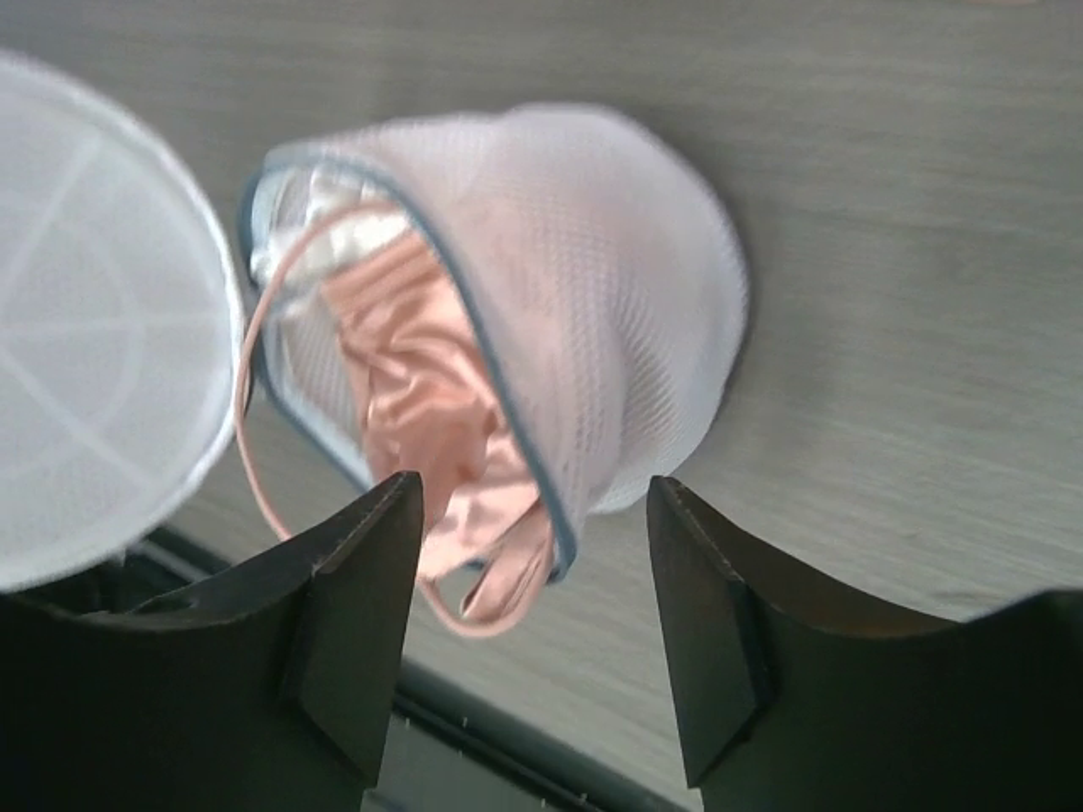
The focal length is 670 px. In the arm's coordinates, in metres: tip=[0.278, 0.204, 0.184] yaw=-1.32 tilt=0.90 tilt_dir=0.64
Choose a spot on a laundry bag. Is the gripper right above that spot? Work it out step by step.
Laundry bag: at (501, 312)
Going straight down, the gripper lands at: (659, 438)
Offset right in the image ≈ -0.027 m
Offset up in the image ≈ 0.042 m
Image right, in the arm's axes = (cos(yaw), sin(yaw)) = (cos(-1.32), sin(-1.32)) = (0.248, -0.969)
Image up, in the arm's axes = (-sin(yaw), cos(yaw)) = (0.969, 0.248)
Move = offset right × image right + offset up × image up = -0.027 × (0.248, -0.969) + 0.042 × (0.969, 0.248) = (0.034, 0.037) m
Target = tip + move = (0.278, 0.204) + (0.034, 0.037) = (0.312, 0.241) m
Length of the move = √(0.034² + 0.037²) = 0.050 m
Lined up (within 0.02 m)? 0.050 ≥ 0.02, so no
